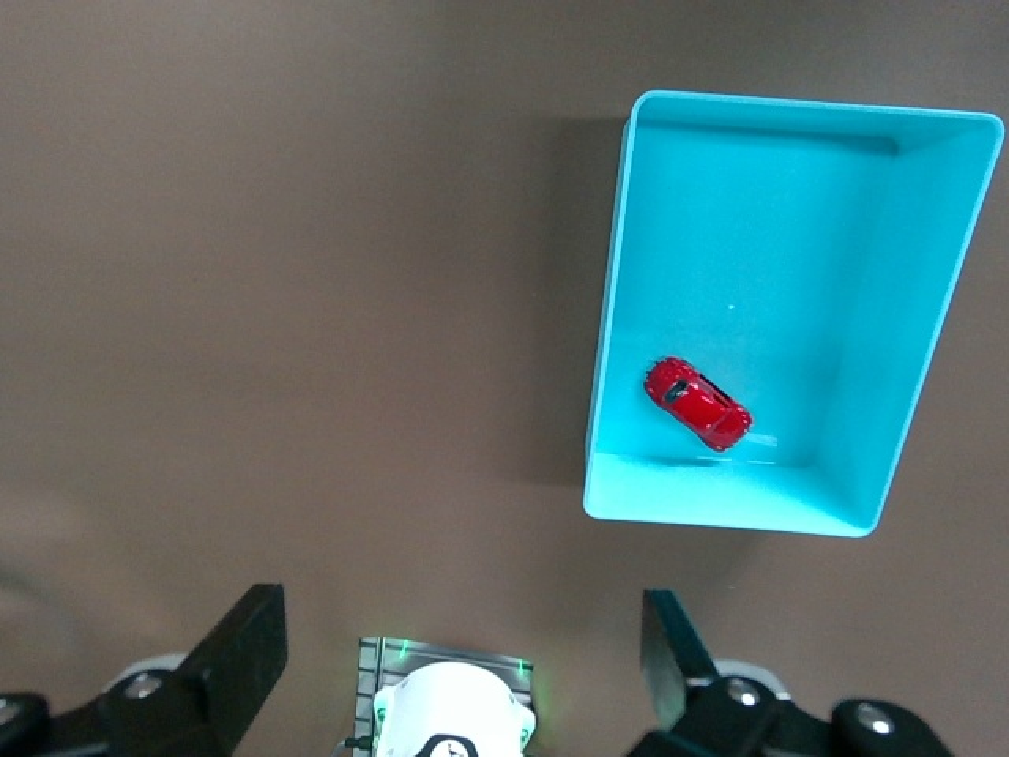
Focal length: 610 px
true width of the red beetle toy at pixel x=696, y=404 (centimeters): 4.1
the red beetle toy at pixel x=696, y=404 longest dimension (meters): 0.098
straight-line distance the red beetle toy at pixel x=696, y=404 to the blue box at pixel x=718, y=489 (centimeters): 7.8
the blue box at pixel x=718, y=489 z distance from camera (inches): 20.9
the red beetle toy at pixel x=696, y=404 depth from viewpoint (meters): 0.522
